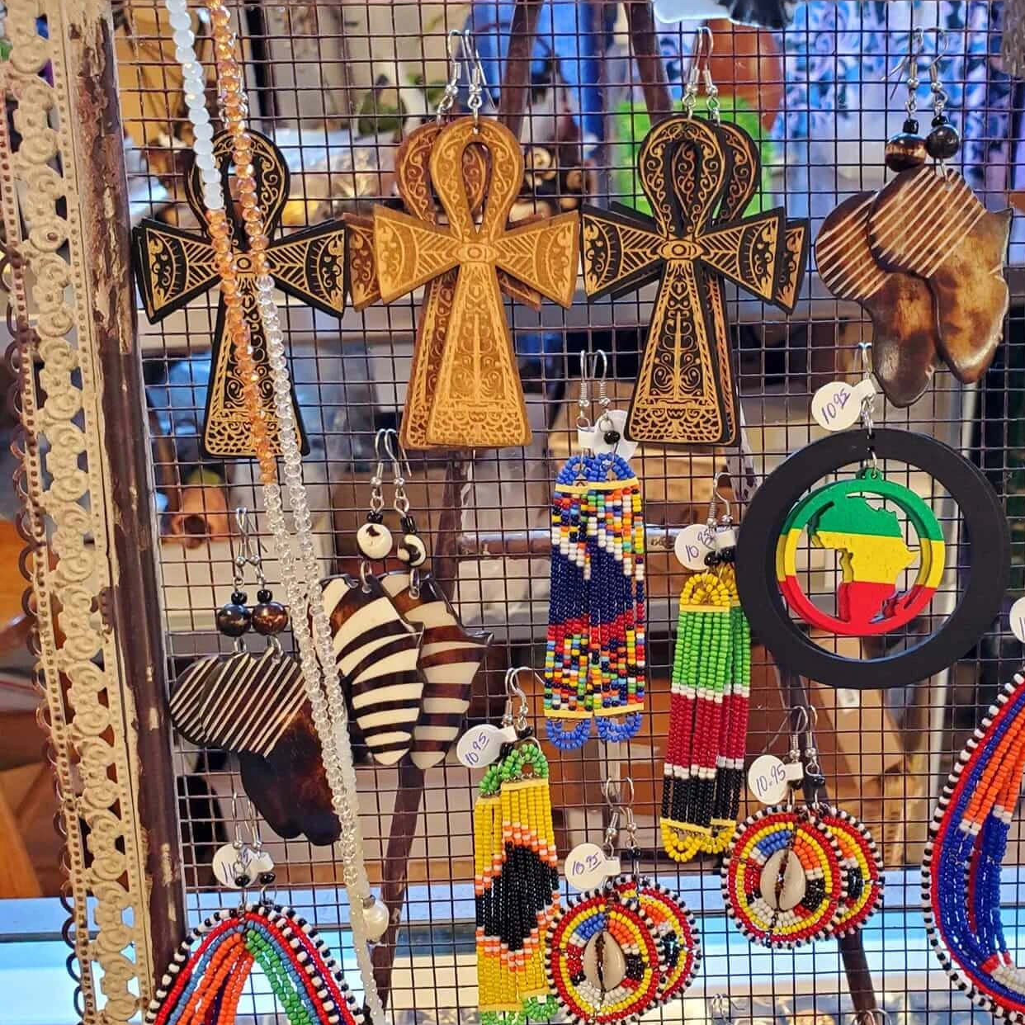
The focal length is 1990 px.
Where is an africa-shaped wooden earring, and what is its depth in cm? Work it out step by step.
Pixel: (948, 245)
Edge pixels: (932, 62), (978, 378)
Size in the image = √((978 − 932)² + (378 − 62)²) = 319 px
Actual size ≈ 7.8 cm
Distance = focal length × actual size / size in the image = 1990 × 7.8 / 319 = 48.7 cm
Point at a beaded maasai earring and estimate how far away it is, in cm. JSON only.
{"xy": [989, 825], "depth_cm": 51.4}
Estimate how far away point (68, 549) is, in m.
0.497
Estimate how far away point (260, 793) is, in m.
0.517
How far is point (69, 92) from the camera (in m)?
0.477
